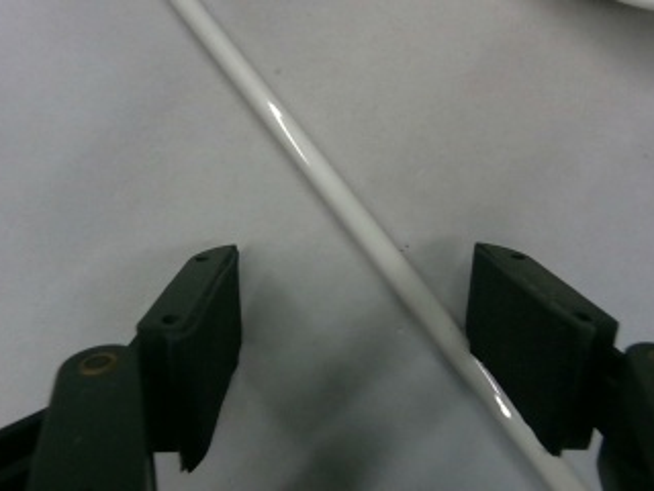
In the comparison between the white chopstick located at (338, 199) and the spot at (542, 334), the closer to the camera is the spot at (542, 334).
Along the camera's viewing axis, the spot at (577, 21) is 11cm out.
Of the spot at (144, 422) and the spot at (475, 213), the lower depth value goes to the spot at (144, 422).
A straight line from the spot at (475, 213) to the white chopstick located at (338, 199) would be 3cm long.
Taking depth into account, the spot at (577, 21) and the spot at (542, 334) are 8cm apart.
